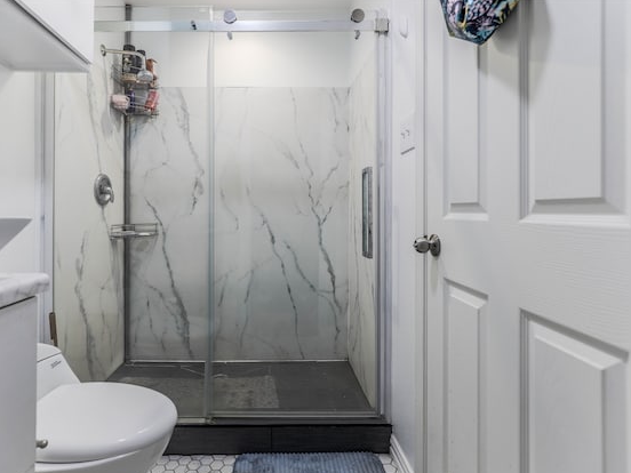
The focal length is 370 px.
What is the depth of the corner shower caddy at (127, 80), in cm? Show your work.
Edges: (130, 44), (130, 115)
Actual span ≈ 35.1 cm
Apparent span = 115 - 44 = 71 px
Depth = focal length * actual span / apparent span = 370 * 35.1 / 71 = 182.9 cm
